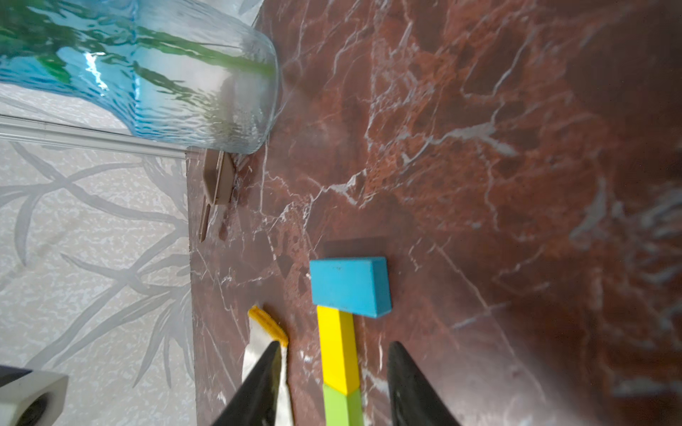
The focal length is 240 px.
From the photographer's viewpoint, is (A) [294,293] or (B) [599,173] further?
(A) [294,293]

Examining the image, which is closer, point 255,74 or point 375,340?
point 375,340

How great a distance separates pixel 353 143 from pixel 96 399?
2.348 ft

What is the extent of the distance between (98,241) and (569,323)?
2.423 ft

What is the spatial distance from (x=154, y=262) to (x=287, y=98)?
56.2cm

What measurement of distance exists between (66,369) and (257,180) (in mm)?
574

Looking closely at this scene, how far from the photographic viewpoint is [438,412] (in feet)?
0.202

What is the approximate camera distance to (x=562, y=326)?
0.085 m

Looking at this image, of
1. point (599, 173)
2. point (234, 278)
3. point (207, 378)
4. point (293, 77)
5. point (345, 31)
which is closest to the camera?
point (599, 173)

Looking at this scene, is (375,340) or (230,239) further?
(230,239)

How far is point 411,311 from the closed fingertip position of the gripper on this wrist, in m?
0.055

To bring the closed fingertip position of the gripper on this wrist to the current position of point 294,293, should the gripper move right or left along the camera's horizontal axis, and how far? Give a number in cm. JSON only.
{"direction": "left", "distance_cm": 3.7}

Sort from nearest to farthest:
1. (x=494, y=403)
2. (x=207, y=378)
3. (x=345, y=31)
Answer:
(x=494, y=403)
(x=345, y=31)
(x=207, y=378)

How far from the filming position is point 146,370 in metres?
0.541

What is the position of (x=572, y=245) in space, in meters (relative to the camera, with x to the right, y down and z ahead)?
(0.083, 0.010, 0.083)

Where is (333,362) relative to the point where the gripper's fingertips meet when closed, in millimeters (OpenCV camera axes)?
(0, 42, 65)

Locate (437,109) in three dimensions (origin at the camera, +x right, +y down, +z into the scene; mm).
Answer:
(52, -48, 119)

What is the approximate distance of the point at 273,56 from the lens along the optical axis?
0.237 metres

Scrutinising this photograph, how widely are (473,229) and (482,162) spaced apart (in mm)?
27

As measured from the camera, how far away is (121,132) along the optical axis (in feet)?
1.779

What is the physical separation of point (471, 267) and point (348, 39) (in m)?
0.155

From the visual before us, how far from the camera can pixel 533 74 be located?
0.091m

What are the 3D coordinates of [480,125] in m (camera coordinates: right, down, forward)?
(0.064, -0.036, 0.105)

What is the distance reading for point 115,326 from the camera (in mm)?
520

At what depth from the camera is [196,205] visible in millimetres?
522

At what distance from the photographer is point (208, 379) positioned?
457mm

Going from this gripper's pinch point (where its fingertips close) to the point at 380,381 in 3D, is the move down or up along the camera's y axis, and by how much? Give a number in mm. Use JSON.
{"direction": "down", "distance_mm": 45}
